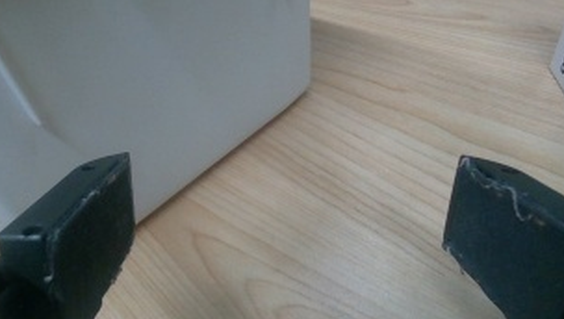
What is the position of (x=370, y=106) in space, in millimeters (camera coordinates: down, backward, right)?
(-27, -208, 44)

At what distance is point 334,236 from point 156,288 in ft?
0.224

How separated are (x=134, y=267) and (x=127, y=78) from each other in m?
0.072

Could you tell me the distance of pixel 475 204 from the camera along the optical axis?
89 millimetres

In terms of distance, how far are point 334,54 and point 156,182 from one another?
0.140 metres

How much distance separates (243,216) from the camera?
164 mm

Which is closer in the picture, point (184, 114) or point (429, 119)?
point (184, 114)

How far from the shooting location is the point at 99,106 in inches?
4.88

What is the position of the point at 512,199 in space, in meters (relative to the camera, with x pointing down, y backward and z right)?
(0.008, -0.079, 0.043)

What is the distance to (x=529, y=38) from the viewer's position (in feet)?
0.788

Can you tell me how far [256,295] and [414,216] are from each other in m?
0.067

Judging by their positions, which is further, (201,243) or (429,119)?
(429,119)

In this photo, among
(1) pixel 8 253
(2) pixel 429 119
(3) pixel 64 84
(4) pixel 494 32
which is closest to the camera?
(1) pixel 8 253

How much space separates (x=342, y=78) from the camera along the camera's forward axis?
0.747 ft

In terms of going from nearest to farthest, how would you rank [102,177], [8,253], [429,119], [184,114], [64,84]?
1. [8,253]
2. [102,177]
3. [64,84]
4. [184,114]
5. [429,119]

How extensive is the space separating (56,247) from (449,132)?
0.172m

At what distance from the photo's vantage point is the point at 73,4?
104 millimetres

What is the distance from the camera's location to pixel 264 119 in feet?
0.632

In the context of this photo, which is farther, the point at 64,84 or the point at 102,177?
the point at 64,84

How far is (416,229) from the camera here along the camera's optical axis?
154mm

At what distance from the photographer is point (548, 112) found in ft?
0.637

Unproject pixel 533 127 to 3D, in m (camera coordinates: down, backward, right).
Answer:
(-0.014, -0.188, 0.111)

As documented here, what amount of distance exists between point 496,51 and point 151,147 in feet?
0.644
